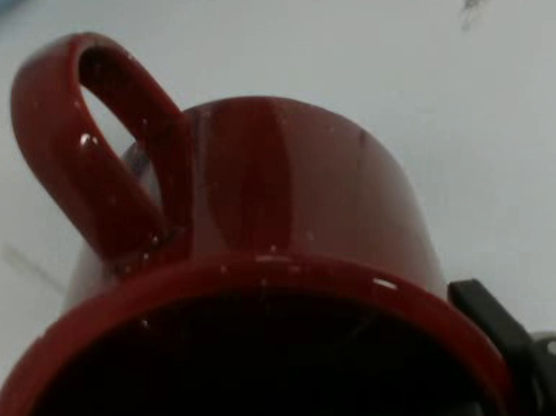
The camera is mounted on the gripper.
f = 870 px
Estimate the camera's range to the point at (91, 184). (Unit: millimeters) 133 millimetres
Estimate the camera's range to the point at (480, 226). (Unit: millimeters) 326 millimetres
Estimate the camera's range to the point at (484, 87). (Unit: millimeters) 325 millimetres
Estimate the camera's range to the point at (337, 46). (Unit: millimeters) 338 millimetres
